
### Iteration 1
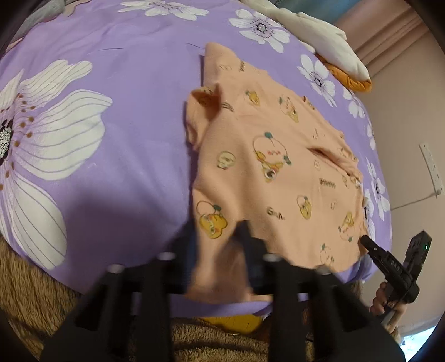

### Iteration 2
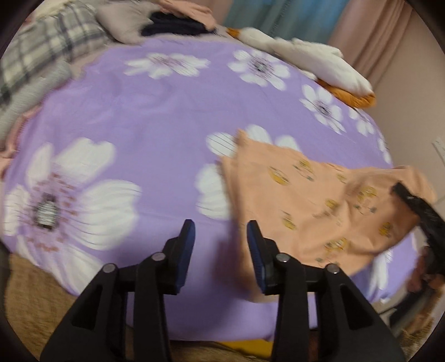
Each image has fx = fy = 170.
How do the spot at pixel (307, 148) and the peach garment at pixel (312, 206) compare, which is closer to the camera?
peach garment at pixel (312, 206)
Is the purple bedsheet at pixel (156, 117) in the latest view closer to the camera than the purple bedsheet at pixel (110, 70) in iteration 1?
no
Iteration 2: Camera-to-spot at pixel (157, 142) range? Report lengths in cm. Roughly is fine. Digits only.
22
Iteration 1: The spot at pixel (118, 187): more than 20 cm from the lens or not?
no
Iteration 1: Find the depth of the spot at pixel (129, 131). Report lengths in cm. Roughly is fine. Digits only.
11
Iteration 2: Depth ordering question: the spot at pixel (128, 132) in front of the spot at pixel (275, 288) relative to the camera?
no
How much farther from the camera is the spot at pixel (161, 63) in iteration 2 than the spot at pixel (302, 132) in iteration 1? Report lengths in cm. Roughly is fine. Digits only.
16
